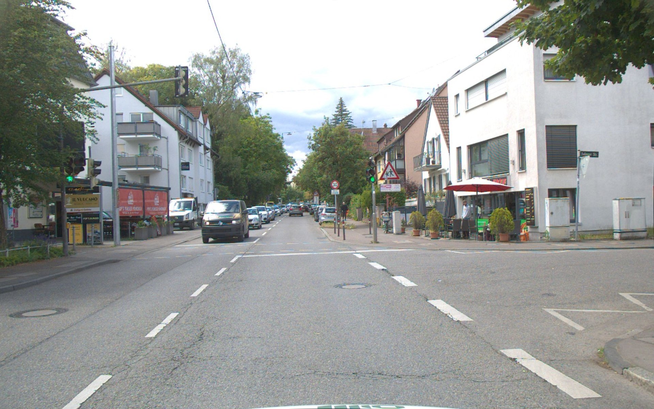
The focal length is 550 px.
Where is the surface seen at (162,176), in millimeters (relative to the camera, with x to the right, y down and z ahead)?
(-14980, -2088, 48672)

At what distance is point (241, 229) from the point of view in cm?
2557

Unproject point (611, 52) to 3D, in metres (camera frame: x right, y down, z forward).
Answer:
(3.76, -1.91, 7.43)

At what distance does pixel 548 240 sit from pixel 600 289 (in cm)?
1071

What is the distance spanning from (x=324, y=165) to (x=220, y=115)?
3592cm

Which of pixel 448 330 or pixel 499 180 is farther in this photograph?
pixel 499 180

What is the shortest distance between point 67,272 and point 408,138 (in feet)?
136

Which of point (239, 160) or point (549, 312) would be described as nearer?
point (549, 312)

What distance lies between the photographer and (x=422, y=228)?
2878cm

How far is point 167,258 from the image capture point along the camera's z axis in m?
18.7

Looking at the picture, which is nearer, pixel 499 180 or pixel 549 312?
pixel 549 312

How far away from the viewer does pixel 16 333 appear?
7.09m

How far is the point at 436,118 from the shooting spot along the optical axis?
41323mm

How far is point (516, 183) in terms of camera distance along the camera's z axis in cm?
2373

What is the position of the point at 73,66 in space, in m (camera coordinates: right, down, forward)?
(-7.54, -3.72, 16.03)

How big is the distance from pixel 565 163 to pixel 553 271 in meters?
11.7

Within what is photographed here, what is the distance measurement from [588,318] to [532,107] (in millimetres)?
16231

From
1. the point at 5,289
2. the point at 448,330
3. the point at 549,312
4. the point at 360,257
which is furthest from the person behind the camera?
the point at 360,257

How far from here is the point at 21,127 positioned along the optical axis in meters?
14.7

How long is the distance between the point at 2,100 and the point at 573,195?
800 inches

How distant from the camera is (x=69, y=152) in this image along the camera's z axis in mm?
16996

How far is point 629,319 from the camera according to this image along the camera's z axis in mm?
7382

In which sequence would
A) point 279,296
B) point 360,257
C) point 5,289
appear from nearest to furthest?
1. point 279,296
2. point 5,289
3. point 360,257
